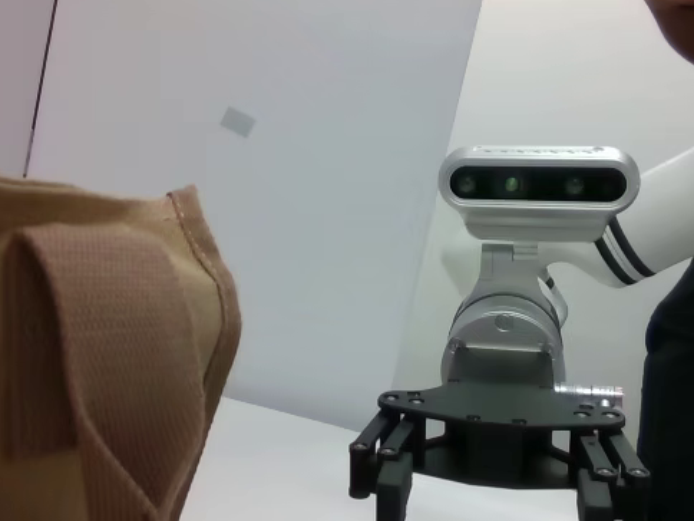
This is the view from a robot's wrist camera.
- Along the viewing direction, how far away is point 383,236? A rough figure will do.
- Close to 108 centimeters.
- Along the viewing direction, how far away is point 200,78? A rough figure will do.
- Close to 107 centimeters.
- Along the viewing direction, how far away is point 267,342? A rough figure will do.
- Close to 110 centimeters.
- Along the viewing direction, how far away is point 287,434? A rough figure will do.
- Close to 94 centimeters.
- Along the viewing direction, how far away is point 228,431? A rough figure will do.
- Close to 91 centimeters.
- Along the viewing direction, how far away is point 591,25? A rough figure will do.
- Close to 164 centimeters.
